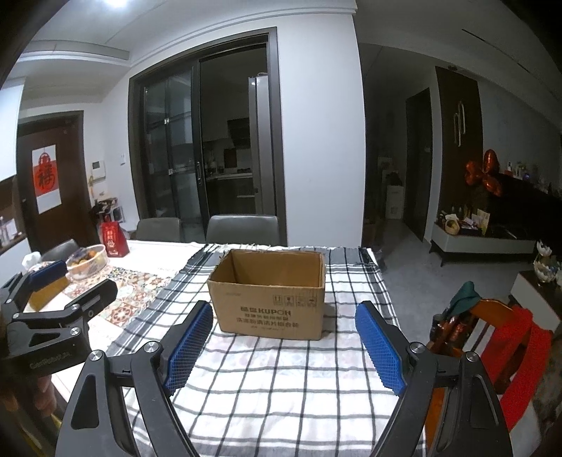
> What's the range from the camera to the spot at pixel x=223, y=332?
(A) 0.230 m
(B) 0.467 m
(B)
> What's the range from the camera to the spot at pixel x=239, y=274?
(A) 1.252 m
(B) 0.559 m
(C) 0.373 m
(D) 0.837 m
(B)
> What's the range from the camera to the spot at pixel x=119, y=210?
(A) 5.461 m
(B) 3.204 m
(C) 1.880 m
(C)
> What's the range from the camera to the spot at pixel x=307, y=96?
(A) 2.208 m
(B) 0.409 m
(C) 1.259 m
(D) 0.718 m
(C)
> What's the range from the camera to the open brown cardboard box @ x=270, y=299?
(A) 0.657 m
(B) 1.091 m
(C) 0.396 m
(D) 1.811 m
(C)
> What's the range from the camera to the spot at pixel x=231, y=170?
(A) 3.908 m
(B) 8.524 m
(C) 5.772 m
(A)
